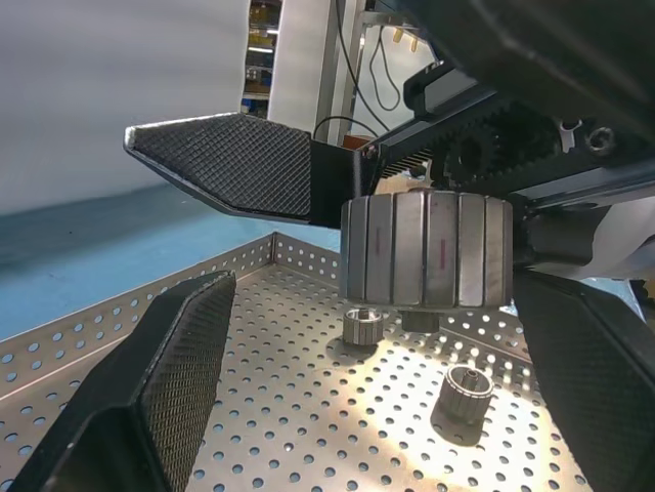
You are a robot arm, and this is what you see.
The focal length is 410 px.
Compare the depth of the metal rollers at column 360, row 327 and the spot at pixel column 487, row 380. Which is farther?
the metal rollers at column 360, row 327
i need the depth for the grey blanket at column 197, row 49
grey blanket not found
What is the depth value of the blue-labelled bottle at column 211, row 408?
not visible
